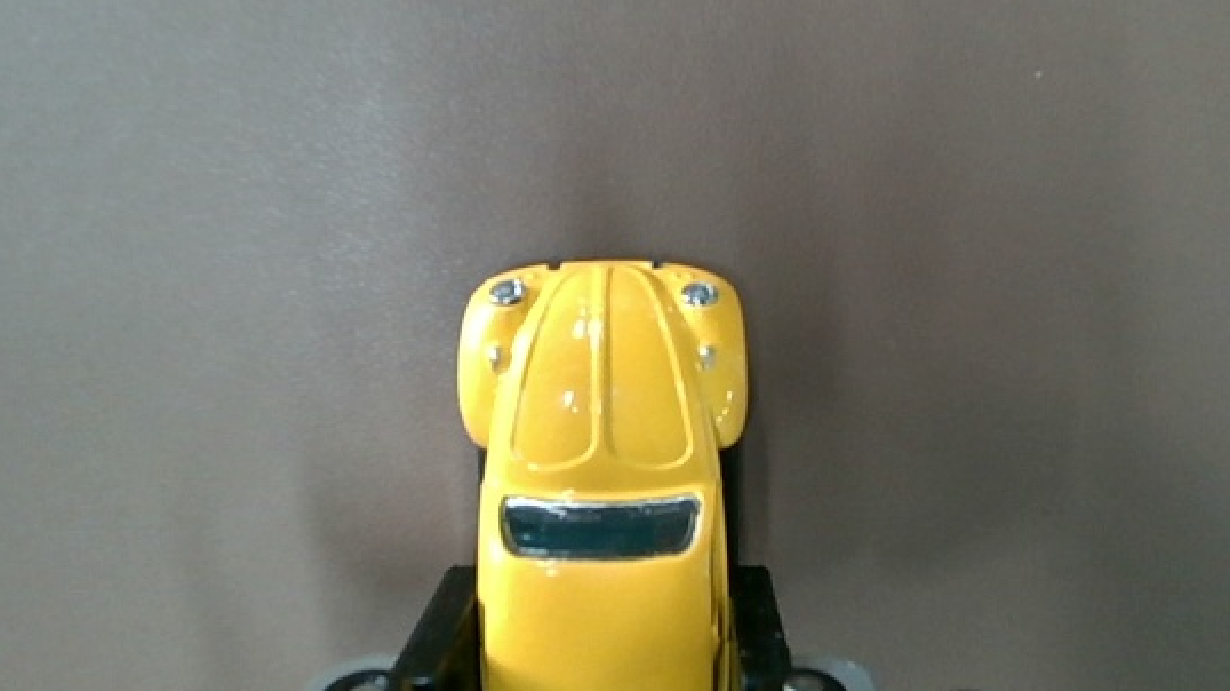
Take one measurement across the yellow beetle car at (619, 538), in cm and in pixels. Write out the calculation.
True size ≈ 3.6 cm
Edge pixels: (478, 538), (725, 538)
Apparent size = 725 - 478 = 247 px
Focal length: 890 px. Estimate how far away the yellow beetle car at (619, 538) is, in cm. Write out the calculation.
Distance from the camera = focal length * true size / apparent size = 890 * 3.6 / 247 = 13.0 cm
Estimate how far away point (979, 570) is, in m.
0.170
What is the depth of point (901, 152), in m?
0.163
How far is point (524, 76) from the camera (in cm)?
15.8
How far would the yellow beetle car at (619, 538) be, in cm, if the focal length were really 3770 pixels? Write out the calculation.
Distance from the camera = focal length * true size / apparent size = 3770 * 3.6 / 247 = 54.9 cm
